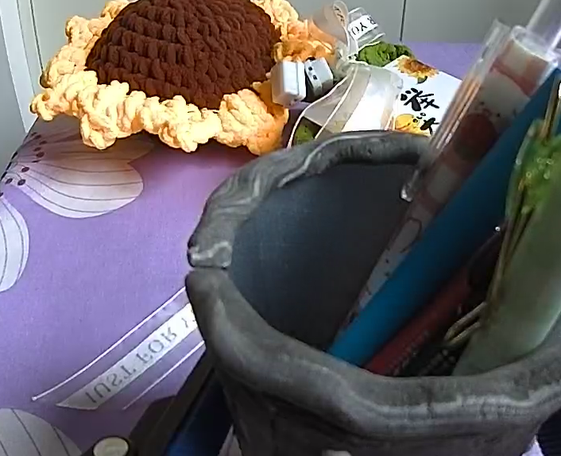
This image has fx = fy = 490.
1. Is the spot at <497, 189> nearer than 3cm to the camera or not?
No
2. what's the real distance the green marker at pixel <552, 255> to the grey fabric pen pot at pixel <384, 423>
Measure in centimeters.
3.0
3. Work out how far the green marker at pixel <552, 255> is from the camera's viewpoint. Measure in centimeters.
5.4
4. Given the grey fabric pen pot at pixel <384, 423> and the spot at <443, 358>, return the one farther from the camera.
spot at <443, 358>
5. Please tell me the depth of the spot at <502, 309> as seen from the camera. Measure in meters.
0.063
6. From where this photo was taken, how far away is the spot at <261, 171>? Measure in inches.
3.8
